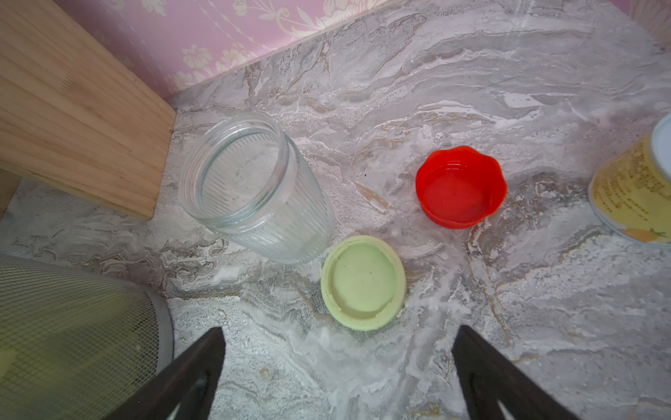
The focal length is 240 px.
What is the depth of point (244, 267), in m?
0.27
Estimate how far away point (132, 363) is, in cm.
21.6
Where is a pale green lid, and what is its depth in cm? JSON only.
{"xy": [362, 272], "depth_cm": 22.7}
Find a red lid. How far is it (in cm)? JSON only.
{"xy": [460, 182], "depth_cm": 23.5}
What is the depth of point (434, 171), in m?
0.24
